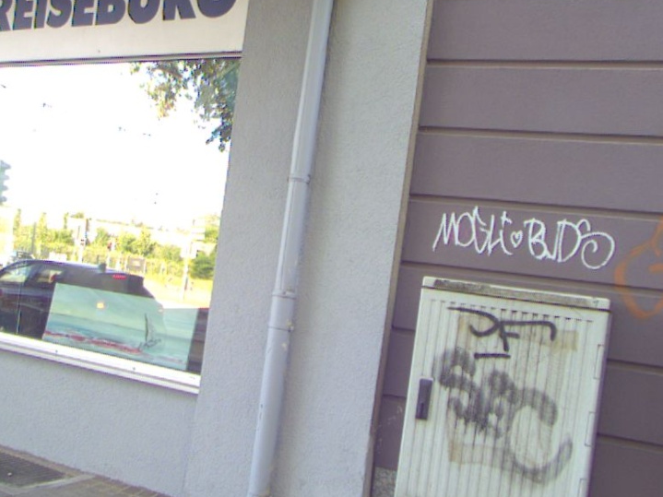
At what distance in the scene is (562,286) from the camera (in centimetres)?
424

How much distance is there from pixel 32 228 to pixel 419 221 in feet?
17.5

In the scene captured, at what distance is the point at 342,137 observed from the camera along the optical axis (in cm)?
458

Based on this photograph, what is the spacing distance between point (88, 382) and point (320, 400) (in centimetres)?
172

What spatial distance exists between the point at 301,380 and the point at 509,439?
111 centimetres

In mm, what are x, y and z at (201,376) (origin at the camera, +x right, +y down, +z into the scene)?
(-744, 706, 5132)

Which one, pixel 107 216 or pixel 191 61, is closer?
pixel 191 61

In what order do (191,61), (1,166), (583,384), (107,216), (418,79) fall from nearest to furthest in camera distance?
(583,384) → (418,79) → (191,61) → (1,166) → (107,216)

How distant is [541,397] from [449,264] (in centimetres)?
78

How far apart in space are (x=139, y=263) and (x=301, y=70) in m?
5.50

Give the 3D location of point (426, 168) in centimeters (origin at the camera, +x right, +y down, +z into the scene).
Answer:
(44, -36, 447)

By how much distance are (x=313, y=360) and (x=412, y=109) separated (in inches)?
49.6

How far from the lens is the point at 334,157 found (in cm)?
459

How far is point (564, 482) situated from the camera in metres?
3.82

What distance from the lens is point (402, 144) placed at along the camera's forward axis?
4425 millimetres

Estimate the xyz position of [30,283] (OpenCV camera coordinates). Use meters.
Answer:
(-2.95, 0.33, 8.64)

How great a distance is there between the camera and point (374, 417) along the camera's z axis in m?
4.35

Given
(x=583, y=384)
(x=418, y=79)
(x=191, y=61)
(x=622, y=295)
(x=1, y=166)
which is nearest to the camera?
(x=583, y=384)

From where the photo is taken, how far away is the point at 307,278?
4.60 metres

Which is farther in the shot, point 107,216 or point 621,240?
point 107,216

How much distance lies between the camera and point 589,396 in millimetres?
3836

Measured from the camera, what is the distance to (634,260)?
13.5ft

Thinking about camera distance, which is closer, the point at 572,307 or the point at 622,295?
the point at 572,307
